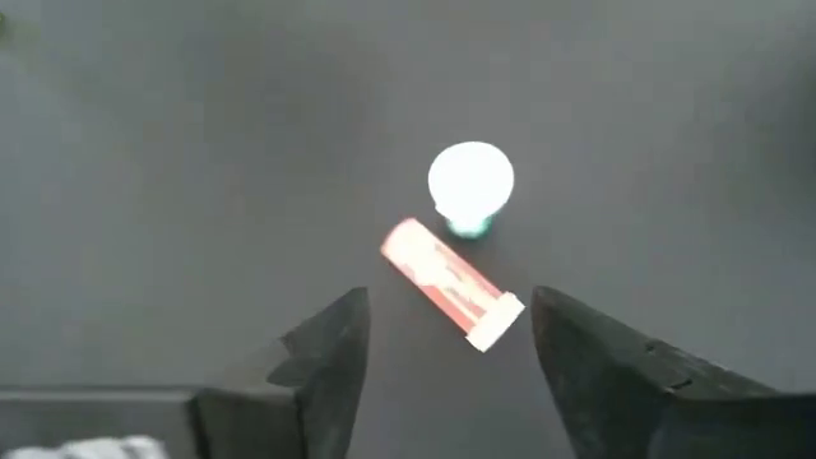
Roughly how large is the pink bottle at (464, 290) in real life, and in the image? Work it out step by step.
True size ~ 6.8 cm
Endpoints: (398, 225), (504, 330)
Size in the image = sqrt((504 - 398)**2 + (330 - 225)**2) = 149 px
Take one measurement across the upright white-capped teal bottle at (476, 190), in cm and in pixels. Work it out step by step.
True size ~ 2.9 cm
Endpoints: (433, 163), (502, 207)
Size in the image = sqrt((502 - 433)**2 + (207 - 163)**2) = 82 px
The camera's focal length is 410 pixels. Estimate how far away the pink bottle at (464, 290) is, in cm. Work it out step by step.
Distance = focal length * true size / size in the image = 410 * 6.8 / 149 = 18.7 cm
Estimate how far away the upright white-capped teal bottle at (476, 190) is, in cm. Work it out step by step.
Distance = focal length * true size / size in the image = 410 * 2.9 / 82 = 14.5 cm
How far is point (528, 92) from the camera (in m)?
0.211
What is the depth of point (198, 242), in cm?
21.8
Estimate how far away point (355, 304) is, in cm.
9.1
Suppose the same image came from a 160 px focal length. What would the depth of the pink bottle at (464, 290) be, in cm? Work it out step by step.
Distance = focal length * true size / size in the image = 160 * 6.8 / 149 = 7.3 cm
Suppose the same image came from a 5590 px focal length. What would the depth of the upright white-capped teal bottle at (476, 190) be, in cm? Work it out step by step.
Distance = focal length * true size / size in the image = 5590 * 2.9 / 82 = 197.7 cm
